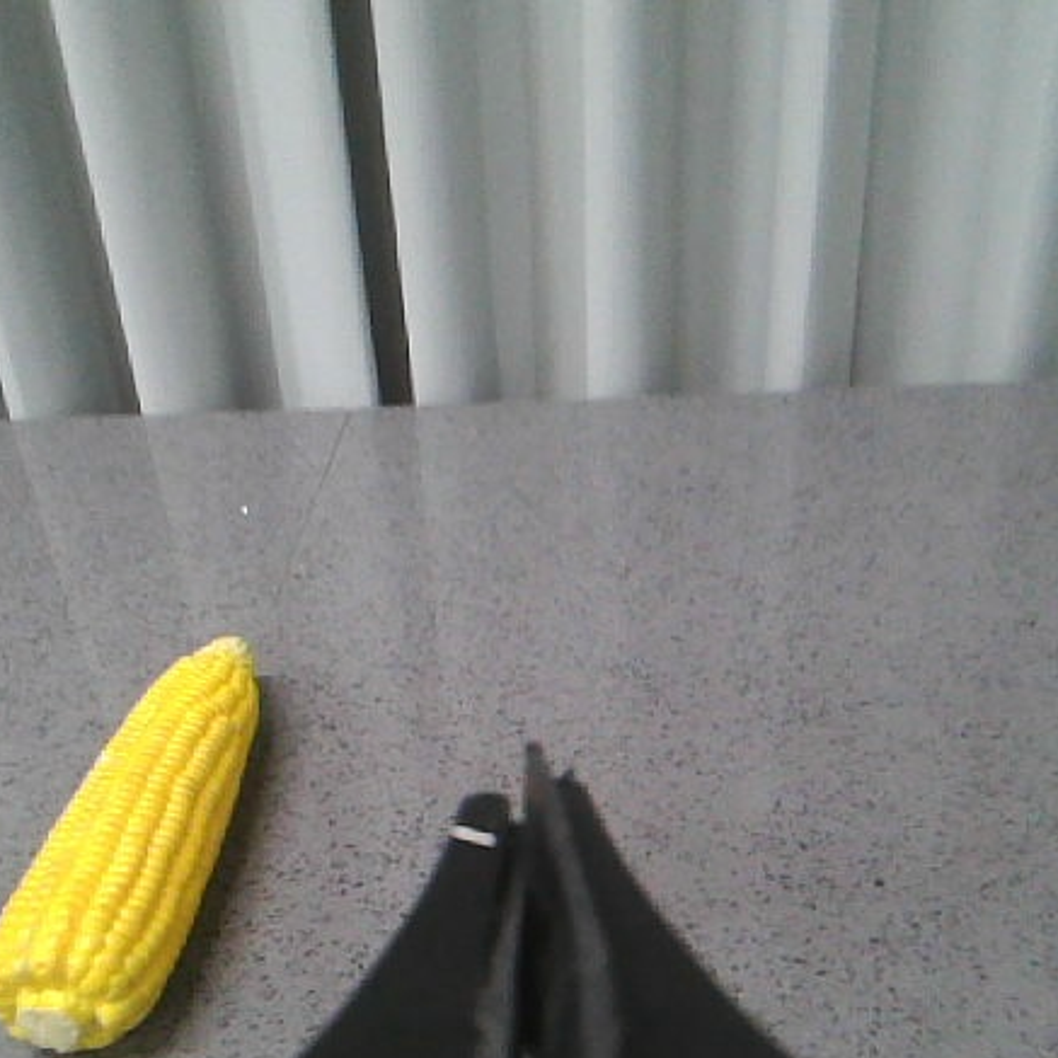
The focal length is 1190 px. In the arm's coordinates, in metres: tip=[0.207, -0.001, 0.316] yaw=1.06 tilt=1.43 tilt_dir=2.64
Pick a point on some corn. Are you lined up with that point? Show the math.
Corn: pixel (83, 950)
Spot straight below the gripper: below the picture
Error right in the picture ≈ -0.136 m
Error up in the picture ≈ 0.149 m
Picture right, in the arm's axes = (cos(yaw), sin(yaw)) = (cos(1.06), sin(1.06)) = (0.489, 0.872)
Picture up, in the arm's axes = (-sin(yaw), cos(yaw)) = (-0.872, 0.489)
Move = error right * picture right + error up * picture up = -0.136 * (0.489, 0.872) + 0.149 * (-0.872, 0.489) = (-0.196, -0.046) m
New position = tip + move = (0.207, -0.001) + (-0.196, -0.046) = (0.011, -0.047) m
Distance to move = sqrt((-0.196)^2 + (-0.046)^2) = 0.201 m
Lined up (within 0.02 m)? 0.201 >= 0.02, so no
